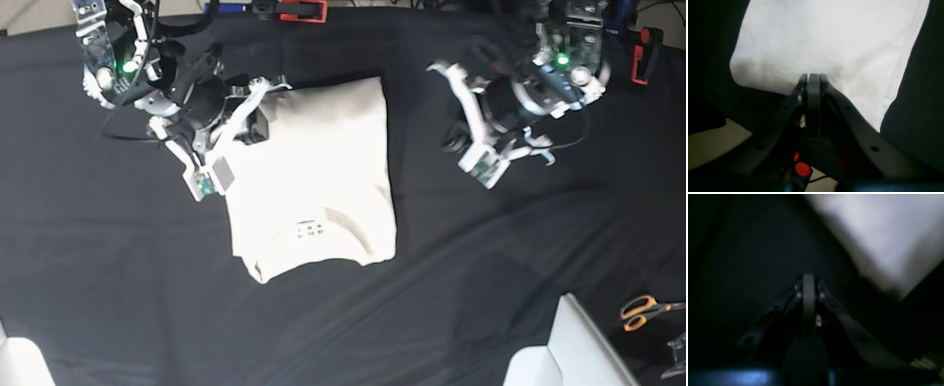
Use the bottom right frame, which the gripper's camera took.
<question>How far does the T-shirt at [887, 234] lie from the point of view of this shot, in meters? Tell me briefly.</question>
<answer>Roughly 0.174 m from the viewpoint.</answer>
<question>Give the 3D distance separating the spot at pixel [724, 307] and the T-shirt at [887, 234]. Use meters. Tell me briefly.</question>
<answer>It comes to 0.224 m.</answer>
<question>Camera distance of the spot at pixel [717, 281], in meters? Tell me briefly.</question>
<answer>It's 0.185 m away.</answer>
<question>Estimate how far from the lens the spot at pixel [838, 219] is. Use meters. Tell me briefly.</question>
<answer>About 0.176 m.</answer>
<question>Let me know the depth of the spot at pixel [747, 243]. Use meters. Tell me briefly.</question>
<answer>That's 0.183 m.</answer>
